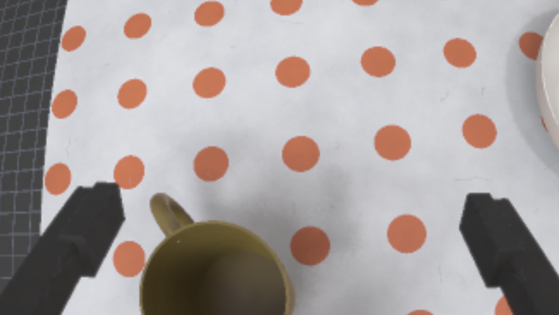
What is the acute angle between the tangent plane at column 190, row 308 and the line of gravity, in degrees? Approximately 5°.
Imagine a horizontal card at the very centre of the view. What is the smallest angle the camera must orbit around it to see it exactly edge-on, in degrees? Approximately 71°.
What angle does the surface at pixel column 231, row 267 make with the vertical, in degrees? Approximately 90°.
